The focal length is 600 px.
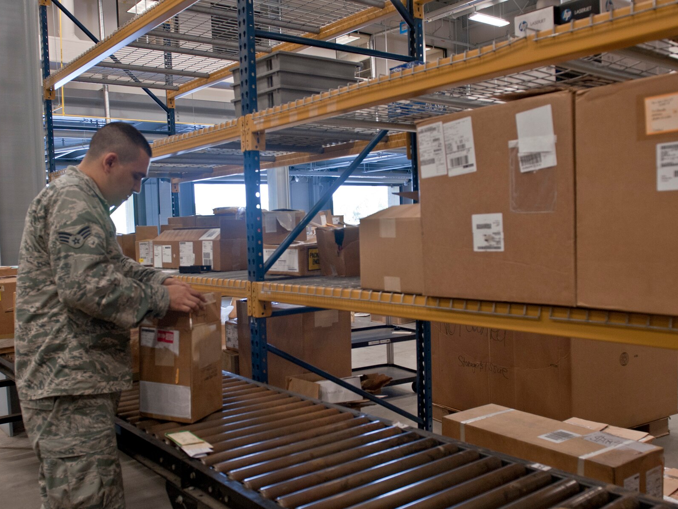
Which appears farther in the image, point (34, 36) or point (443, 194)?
point (34, 36)

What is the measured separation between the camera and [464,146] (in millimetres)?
1718

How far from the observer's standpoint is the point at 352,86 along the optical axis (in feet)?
7.22

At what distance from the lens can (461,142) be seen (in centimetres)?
172

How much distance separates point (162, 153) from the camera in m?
3.80

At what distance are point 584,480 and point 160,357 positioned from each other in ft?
5.41

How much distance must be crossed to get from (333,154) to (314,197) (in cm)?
1379

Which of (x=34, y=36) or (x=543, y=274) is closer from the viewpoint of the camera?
(x=543, y=274)

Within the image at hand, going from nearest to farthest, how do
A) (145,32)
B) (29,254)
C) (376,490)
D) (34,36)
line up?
1. (376,490)
2. (29,254)
3. (145,32)
4. (34,36)

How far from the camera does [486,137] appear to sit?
5.43 ft

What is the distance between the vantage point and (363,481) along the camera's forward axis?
5.93ft

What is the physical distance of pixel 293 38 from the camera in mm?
3258

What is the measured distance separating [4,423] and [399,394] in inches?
133

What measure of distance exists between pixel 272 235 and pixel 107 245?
5.73 feet

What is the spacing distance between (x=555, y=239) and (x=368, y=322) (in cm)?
579

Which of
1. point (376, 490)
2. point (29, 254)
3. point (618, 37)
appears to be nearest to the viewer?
point (618, 37)

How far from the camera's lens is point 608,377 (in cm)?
412

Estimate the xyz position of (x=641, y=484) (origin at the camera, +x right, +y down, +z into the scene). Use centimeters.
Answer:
(117, 88, 224)

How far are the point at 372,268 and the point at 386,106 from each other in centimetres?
78

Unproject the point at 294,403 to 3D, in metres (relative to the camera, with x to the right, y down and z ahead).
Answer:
(-0.20, 0.67, 2.70)

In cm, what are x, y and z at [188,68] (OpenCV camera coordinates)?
(-136, -168, 549)

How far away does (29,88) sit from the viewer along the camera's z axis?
513 centimetres

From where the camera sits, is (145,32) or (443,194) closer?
(443,194)
